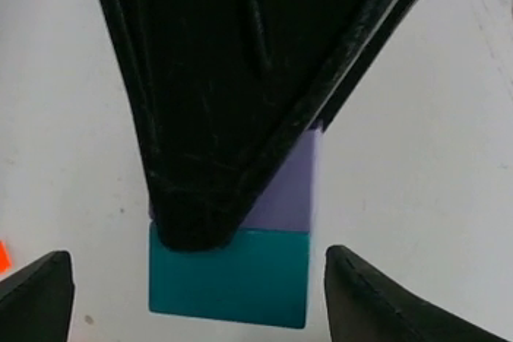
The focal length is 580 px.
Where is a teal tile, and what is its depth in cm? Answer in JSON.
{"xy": [253, 279], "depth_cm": 11.2}
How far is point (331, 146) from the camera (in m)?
0.480
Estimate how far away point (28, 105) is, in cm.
35.1
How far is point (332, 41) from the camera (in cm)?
8.9
